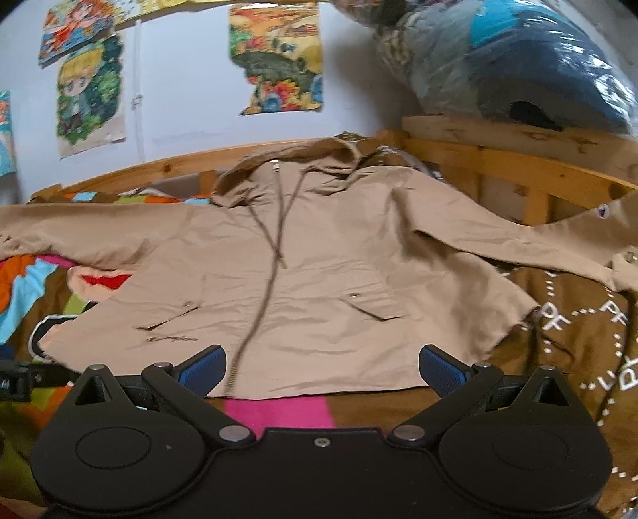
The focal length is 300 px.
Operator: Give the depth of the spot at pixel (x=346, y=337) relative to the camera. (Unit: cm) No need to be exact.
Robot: Somewhere near 33 centimetres.
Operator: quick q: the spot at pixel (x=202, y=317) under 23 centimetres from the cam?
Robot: no
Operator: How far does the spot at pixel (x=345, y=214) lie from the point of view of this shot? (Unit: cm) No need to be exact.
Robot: About 57 centimetres.
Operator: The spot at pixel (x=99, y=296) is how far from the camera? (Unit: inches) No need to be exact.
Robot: Estimated at 16 inches.
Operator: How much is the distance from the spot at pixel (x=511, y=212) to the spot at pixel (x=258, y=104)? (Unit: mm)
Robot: Somewhere around 690 millimetres.
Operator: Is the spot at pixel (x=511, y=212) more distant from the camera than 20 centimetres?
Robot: yes
